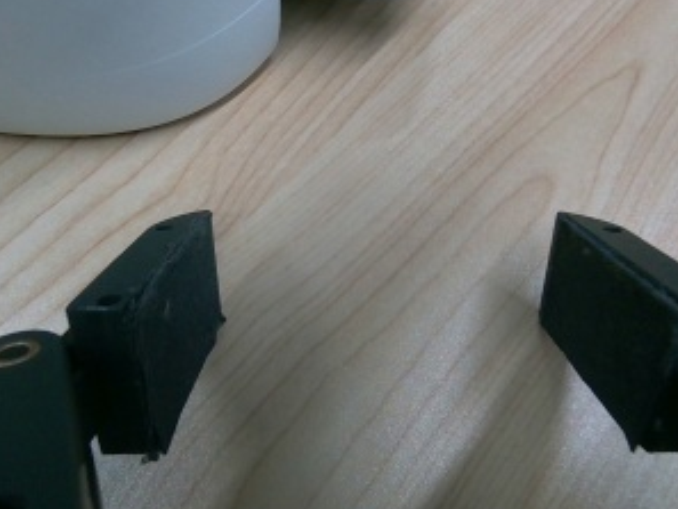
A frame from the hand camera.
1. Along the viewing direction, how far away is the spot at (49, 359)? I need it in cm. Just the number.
6.4
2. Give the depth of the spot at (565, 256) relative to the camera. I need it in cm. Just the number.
8.5
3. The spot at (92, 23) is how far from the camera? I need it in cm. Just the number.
9.7
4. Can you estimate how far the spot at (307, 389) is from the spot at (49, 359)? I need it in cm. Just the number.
4.8
